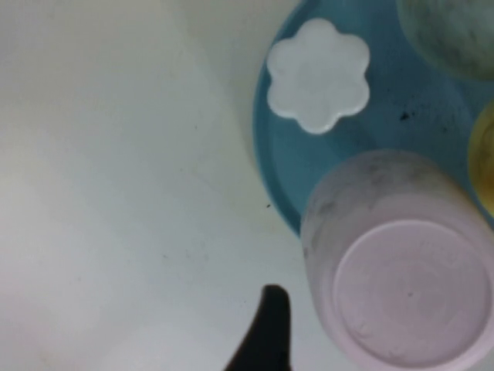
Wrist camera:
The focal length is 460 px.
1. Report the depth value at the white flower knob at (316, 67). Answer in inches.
5.7 in
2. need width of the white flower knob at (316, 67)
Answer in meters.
0.029 m
